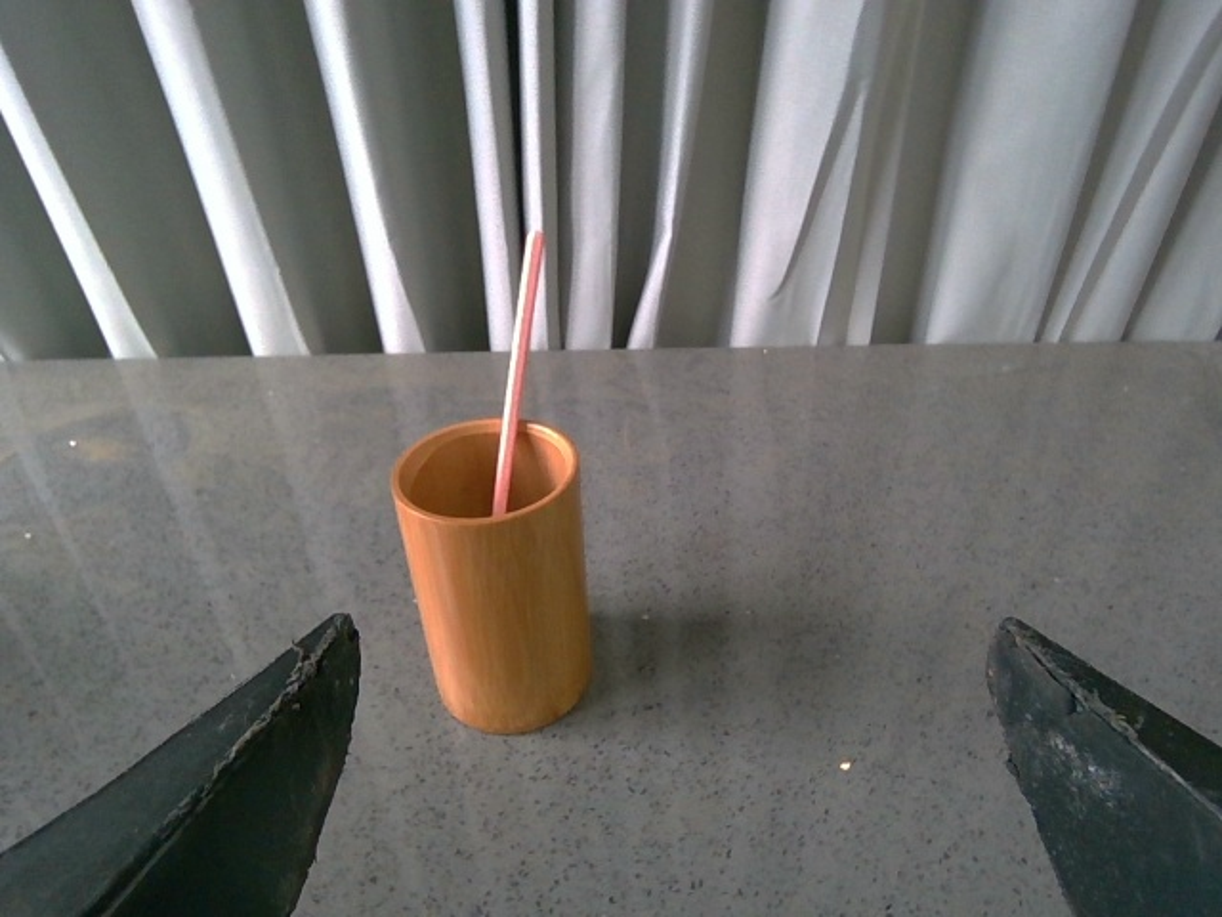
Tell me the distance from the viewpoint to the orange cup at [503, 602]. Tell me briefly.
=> Roughly 31.7 centimeters from the viewpoint.
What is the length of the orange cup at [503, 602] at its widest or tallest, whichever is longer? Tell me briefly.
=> About 14.8 centimeters, I think.
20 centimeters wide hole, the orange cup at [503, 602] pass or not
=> yes
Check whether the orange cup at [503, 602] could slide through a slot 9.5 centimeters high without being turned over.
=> no
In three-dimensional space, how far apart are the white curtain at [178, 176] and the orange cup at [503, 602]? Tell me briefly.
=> Best guess: 58.1 centimeters.
